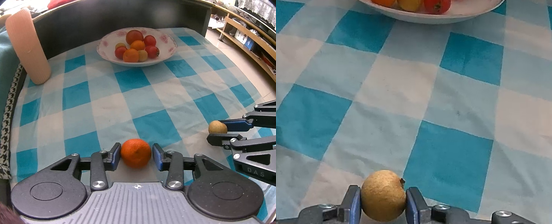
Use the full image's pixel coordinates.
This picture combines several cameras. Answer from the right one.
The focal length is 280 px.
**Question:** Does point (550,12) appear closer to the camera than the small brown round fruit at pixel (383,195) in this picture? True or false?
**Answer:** false

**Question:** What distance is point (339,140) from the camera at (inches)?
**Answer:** 7.7 inches

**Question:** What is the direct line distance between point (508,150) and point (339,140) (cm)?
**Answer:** 12.4 centimetres

